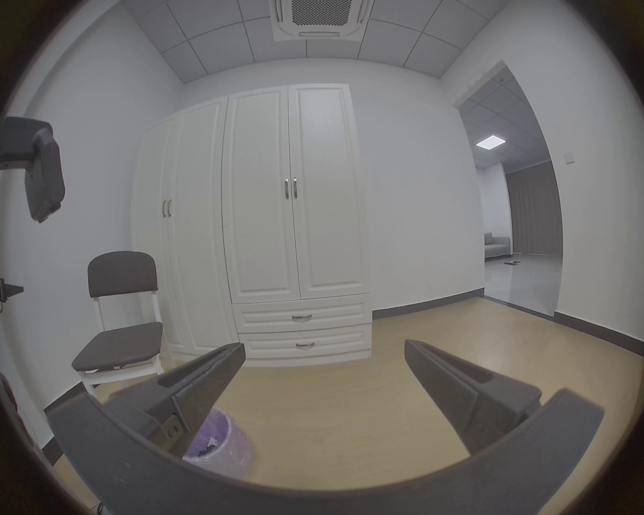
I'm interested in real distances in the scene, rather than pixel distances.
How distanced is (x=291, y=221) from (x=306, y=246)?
0.153 metres

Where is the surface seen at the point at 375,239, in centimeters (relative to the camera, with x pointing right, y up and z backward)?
(48.0, 17.0, -151.4)

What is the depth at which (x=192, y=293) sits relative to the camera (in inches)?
35.05

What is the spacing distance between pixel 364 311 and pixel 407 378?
0.448 metres

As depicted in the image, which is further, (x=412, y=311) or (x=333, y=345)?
(x=412, y=311)

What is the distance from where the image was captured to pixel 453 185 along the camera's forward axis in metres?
1.521

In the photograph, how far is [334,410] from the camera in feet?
2.059

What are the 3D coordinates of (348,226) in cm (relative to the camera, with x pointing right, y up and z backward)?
(14.4, 17.2, -91.9)

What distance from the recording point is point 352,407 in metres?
0.636

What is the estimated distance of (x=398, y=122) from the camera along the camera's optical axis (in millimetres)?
1440

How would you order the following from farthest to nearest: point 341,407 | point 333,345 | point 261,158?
point 333,345, point 261,158, point 341,407

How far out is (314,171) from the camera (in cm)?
88.3

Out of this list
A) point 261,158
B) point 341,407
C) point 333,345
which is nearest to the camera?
point 341,407

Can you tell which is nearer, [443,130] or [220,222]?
[220,222]

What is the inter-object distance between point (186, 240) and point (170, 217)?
0.201 m

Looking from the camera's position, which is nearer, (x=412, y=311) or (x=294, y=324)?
(x=294, y=324)

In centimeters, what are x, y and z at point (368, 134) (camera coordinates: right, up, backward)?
(45.4, 119.4, -143.7)

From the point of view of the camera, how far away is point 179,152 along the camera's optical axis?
0.811m

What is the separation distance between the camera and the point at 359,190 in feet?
2.971

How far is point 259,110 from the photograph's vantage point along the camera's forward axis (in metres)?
0.827

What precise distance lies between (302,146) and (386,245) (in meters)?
1.086

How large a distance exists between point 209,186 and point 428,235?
184.0 cm

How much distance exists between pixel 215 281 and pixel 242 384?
0.611 meters
